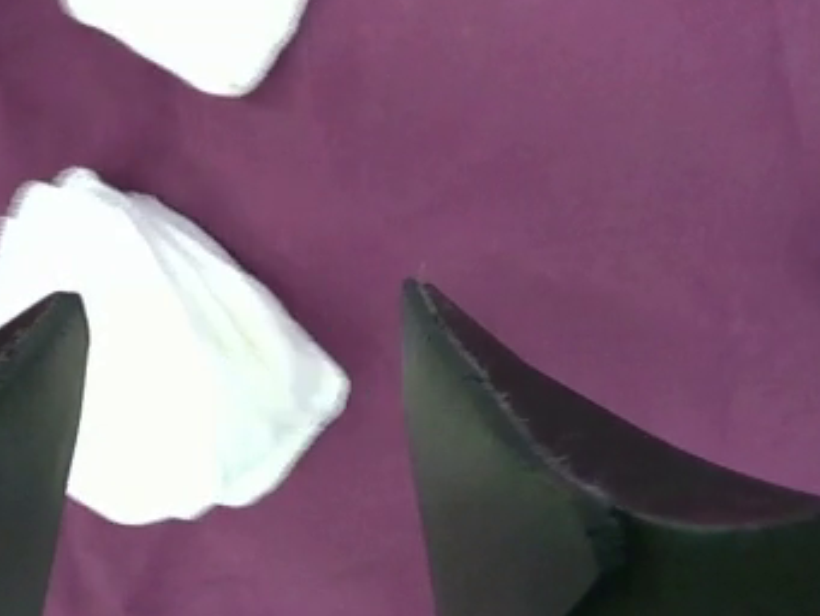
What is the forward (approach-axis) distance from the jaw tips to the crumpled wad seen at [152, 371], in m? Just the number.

0.017

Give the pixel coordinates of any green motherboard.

no green motherboard in view

